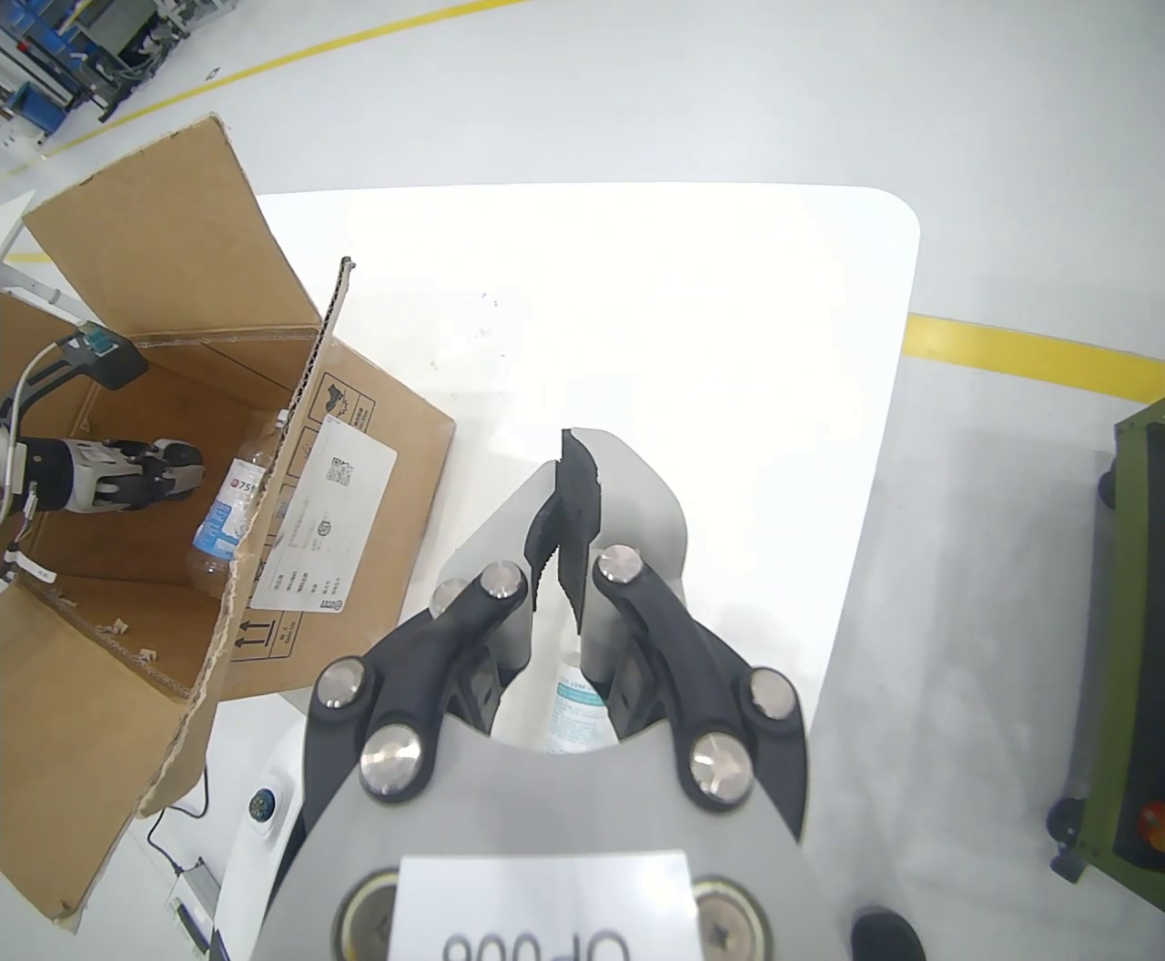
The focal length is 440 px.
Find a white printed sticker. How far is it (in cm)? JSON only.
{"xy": [321, 539], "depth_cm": 29.4}
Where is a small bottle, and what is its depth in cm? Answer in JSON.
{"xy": [220, 531], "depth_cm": 40.1}
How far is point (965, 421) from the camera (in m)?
0.798
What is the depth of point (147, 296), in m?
0.326
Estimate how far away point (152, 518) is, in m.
0.446
